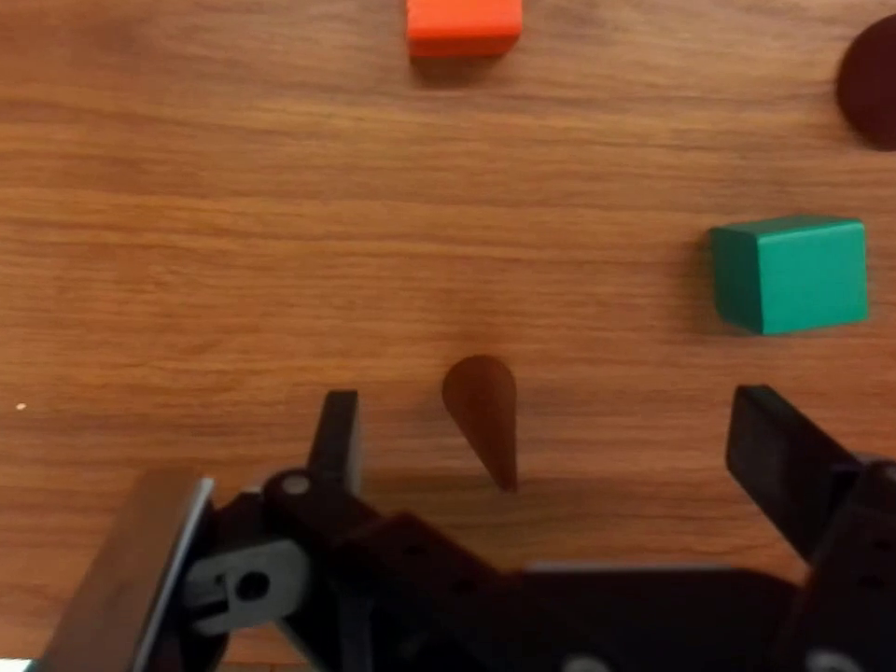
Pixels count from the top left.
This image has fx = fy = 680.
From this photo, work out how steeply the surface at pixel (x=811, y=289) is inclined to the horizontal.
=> Roughly 1°
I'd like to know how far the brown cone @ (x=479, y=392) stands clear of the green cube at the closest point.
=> Roughly 2.6 in
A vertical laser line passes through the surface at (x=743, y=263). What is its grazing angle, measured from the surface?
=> Roughly 2°
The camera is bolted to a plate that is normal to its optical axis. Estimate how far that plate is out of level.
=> Roughly 12°
